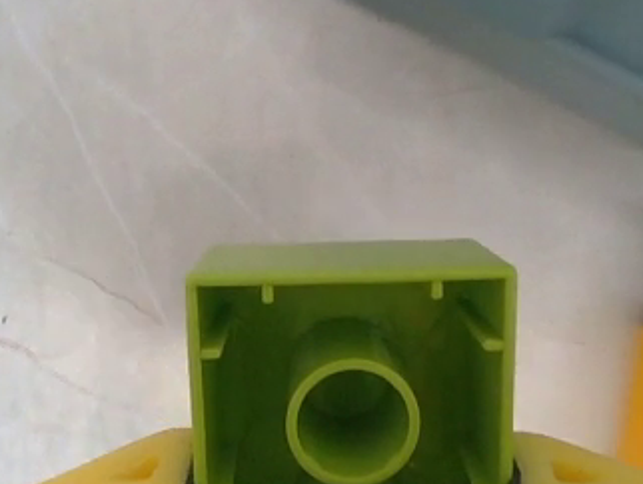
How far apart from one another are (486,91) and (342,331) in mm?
81

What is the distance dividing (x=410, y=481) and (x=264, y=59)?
0.278 feet

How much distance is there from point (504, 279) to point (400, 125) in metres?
0.076

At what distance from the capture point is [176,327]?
0.148 meters

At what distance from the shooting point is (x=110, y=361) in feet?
0.481

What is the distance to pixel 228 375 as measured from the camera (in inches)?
3.44

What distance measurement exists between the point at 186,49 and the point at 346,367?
0.085m

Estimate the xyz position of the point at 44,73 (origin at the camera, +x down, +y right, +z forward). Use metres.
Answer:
(-0.031, -0.050, 0.143)

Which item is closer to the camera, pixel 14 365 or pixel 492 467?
pixel 492 467

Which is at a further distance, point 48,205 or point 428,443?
point 48,205

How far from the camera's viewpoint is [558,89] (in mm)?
120

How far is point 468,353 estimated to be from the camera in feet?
0.294

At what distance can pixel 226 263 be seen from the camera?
8.5cm

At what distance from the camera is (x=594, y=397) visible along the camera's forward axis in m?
0.157

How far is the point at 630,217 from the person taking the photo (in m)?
0.156

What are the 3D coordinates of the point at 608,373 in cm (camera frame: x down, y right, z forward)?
(2.6, 5.8, 15.7)

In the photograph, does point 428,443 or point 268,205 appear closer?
point 428,443

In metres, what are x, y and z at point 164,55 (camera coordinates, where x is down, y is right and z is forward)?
(-0.035, -0.029, 0.145)

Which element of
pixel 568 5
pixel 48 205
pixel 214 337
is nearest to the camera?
pixel 214 337

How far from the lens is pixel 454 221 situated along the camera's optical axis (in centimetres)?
15.2

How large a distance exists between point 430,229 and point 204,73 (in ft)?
0.171

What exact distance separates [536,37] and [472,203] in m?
0.049

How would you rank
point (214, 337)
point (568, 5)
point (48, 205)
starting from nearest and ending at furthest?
point (214, 337)
point (568, 5)
point (48, 205)
